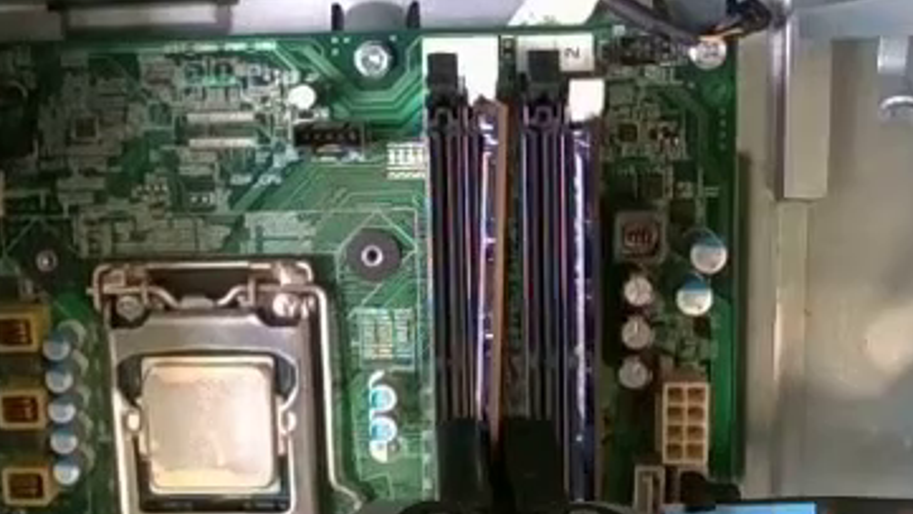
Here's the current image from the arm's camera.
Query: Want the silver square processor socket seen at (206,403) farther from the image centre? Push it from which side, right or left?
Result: right
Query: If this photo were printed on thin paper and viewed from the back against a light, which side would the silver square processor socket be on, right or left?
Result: right
